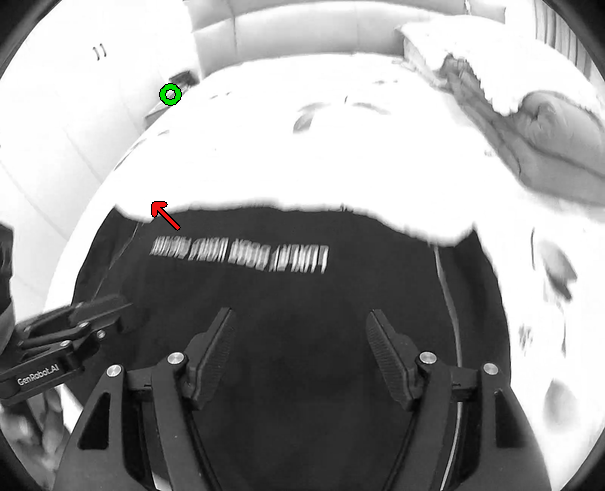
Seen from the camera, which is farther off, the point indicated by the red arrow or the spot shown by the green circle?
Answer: The spot shown by the green circle.
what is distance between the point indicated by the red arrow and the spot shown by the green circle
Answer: Approx. 52.6 inches.
